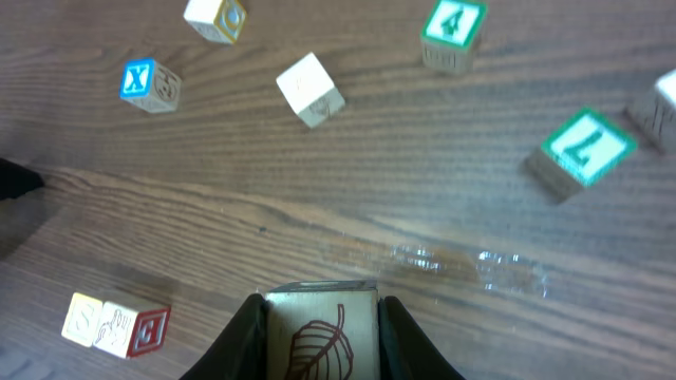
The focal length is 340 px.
Q1. For someone being photographed and looking back at this camera, is the red-letter block located at <134, 318> on their left or right?
A1. right

Q2. Suppose a depth sensor read the red-letter block located at <134, 318> as exactly as far away as the dark leaf drawing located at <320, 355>, and the reading for the dark leaf drawing was accurate. Was the reading for the red-letter block located at <134, 318> too low or too high?
A2. too low

Q3. If you scatter-plot the objects' pixel coordinates on matplotlib's default y-up axes without inverting them, which of the white cube located at <306, 84> or the dark leaf drawing is plotted higher?
A3. the dark leaf drawing

Q4. To spot the red-letter block located at <134, 318> near the end of an edge-to-edge sweep of the photo, should the sweep begin at the left or right edge?
A4. right

Q5. Would the dark leaf drawing need a longer hook than the white cube located at <306, 84> to pull it in to the camera?
A5. no

Q6. Suppose a haze effect is added that grows stronger toward the bottom of the picture; which of the dark leaf drawing or the white cube located at <306, 84> looks hazier?
A6. the dark leaf drawing

